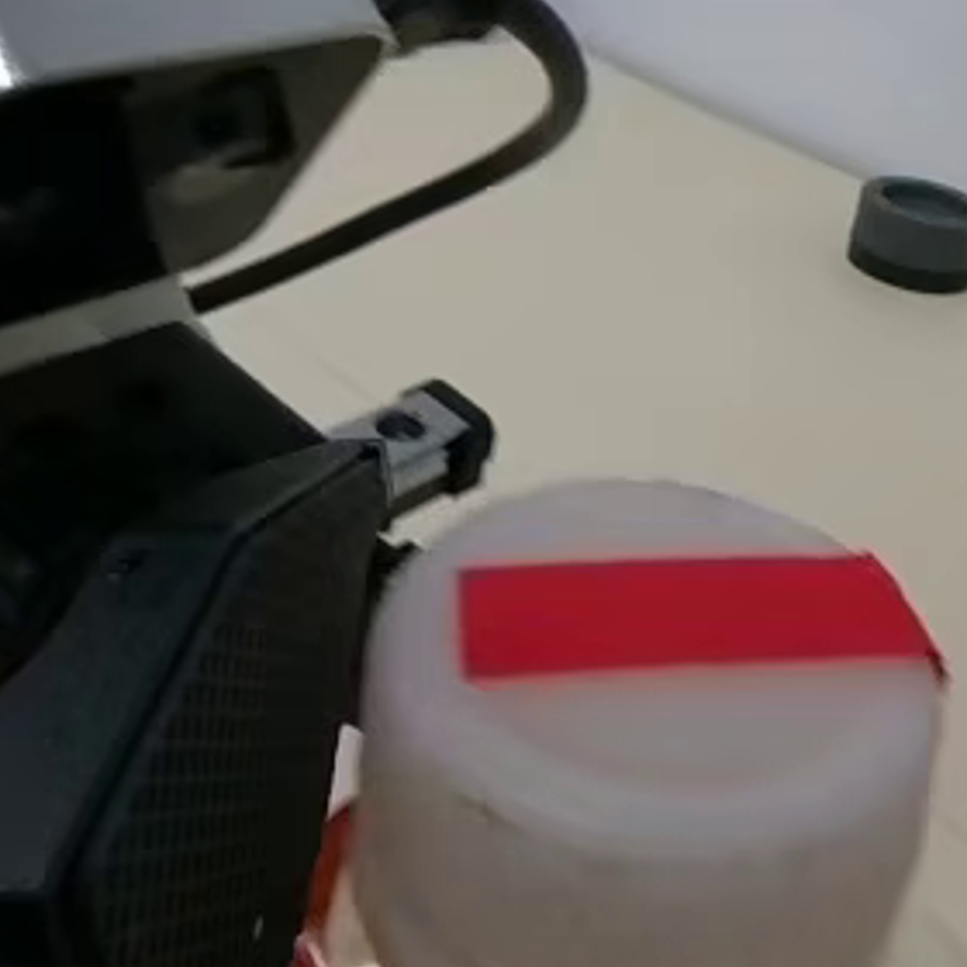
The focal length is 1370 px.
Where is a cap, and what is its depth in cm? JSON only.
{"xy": [644, 785], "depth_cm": 8.7}
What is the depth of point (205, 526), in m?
0.077
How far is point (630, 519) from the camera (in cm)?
11.0
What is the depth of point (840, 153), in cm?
74.5
